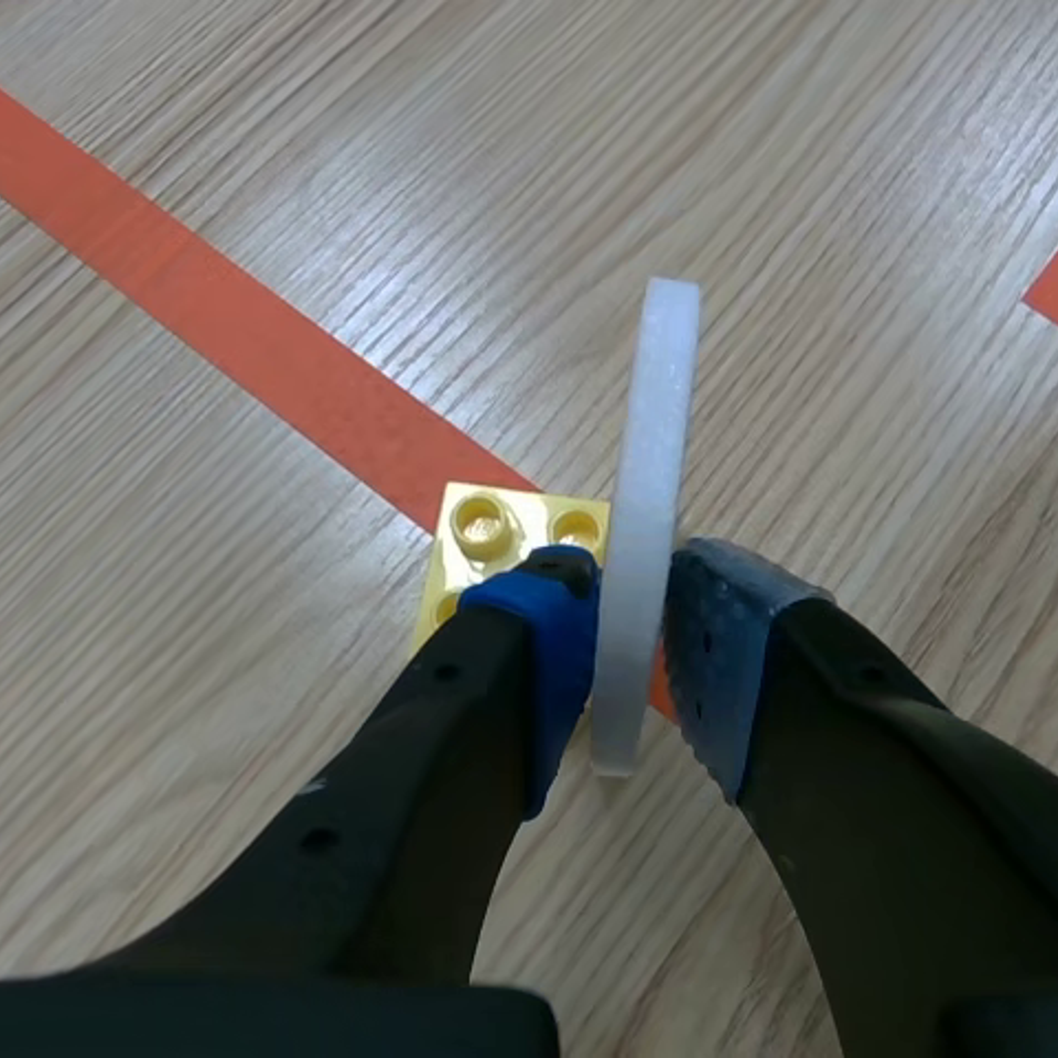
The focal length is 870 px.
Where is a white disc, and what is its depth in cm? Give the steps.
Location: (662, 375)
Edge pixels: (609, 775), (675, 281)
Apparent size = √((675 − 609)² + (775 − 281)²) = 498 px
Actual size ≈ 7.4 cm
Distance from the camera = focal length × actual size / apparent size = 870 × 7.4 / 498 = 12.9 cm
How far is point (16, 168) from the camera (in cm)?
19.4
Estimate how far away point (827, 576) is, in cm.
16.5
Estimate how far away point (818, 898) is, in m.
0.112
